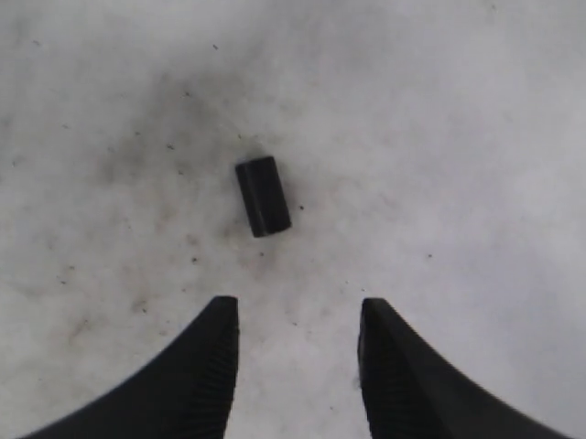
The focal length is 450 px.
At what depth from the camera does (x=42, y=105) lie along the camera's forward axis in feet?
0.63

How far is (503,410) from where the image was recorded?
0.07 meters

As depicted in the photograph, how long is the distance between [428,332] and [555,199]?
102 millimetres

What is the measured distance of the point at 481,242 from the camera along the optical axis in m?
0.24

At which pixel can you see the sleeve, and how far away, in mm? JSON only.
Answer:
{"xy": [263, 196], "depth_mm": 197}

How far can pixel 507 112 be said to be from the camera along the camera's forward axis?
24.4cm

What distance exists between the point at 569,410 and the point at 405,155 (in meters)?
0.17

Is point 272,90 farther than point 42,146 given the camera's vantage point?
Yes

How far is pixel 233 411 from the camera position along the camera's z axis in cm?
20.7

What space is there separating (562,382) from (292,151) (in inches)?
7.62

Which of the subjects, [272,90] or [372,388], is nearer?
[372,388]

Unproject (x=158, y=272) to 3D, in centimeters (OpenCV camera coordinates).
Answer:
(-6.0, 3.2, 20.1)

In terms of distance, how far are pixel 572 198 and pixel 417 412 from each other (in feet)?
0.74

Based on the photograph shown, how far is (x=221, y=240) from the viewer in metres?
0.21

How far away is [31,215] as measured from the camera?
19.0 cm

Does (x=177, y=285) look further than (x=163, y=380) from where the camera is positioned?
Yes

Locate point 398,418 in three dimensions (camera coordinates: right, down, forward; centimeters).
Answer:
(1.9, 4.0, 8.3)

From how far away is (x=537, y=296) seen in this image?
9.64 inches
